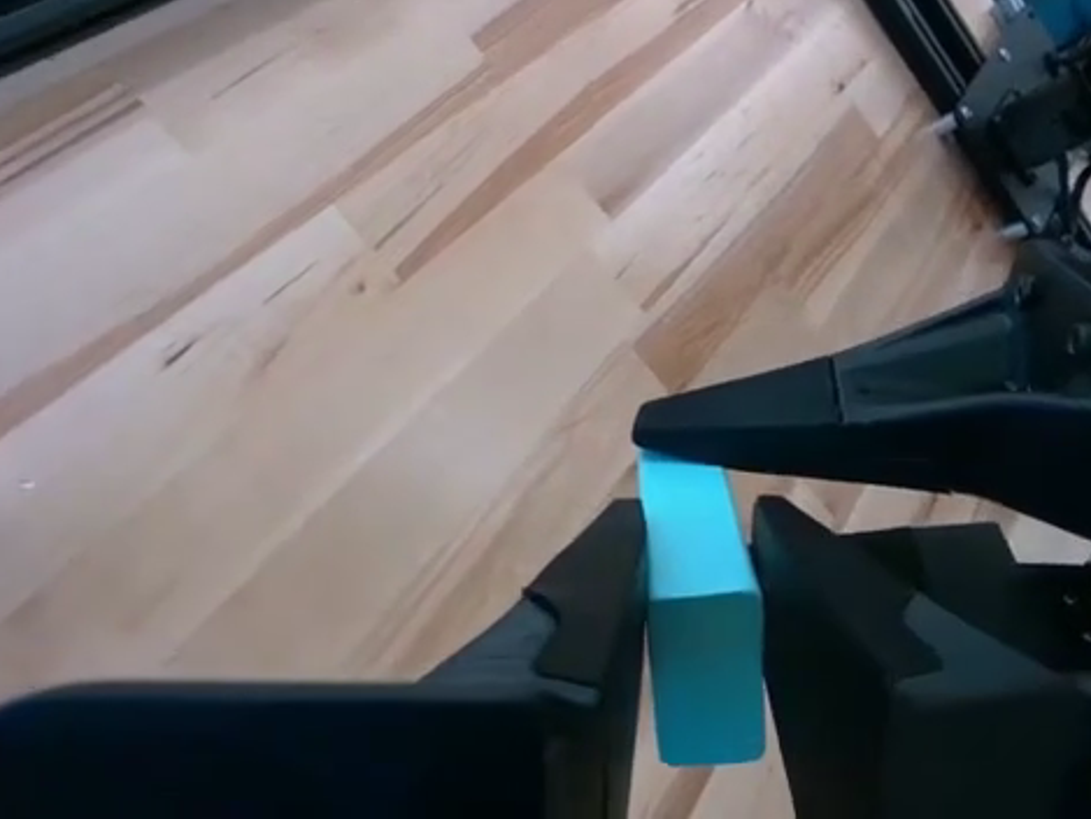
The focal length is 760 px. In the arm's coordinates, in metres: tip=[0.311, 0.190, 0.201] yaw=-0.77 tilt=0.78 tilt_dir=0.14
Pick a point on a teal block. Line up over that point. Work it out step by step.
Teal block: pixel (699, 592)
Where the gripper would land: (705, 538)
Offset right in the image ≈ -0.010 m
Offset up in the image ≈ -0.007 m
Image right, in the arm's axes = (cos(yaw), sin(yaw)) = (cos(-0.77), sin(-0.77)) = (0.718, -0.696)
Image up, in the arm's axes = (-sin(yaw), cos(yaw)) = (0.696, 0.718)
Move = offset right × image right + offset up × image up = -0.010 × (0.718, -0.696) + (-0.007) × (0.696, 0.718) = (-0.012, 0.002) m
Goal = tip + move = (0.311, 0.190) + (-0.012, 0.002) = (0.299, 0.192) m
Distance to move = √((-0.012)² + 0.002²) = 0.012 m
Already lined up (within 0.02 m)? 0.012 < 0.02, so yes
